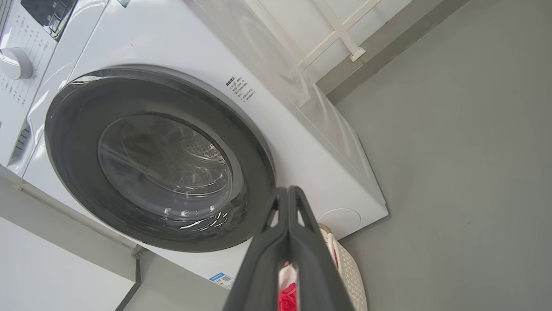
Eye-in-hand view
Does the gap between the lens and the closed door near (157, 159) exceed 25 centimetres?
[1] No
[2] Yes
[2]
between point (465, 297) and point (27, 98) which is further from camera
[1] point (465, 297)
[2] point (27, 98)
[2]
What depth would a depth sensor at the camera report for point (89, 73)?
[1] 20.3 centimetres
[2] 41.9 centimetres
[2]
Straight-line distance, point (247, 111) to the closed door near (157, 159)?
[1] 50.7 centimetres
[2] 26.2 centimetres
[2]
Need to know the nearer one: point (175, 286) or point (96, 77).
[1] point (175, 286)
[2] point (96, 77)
[2]
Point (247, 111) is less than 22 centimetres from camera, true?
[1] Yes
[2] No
[2]
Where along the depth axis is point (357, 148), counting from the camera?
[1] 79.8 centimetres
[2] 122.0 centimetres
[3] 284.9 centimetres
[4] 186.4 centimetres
[1]
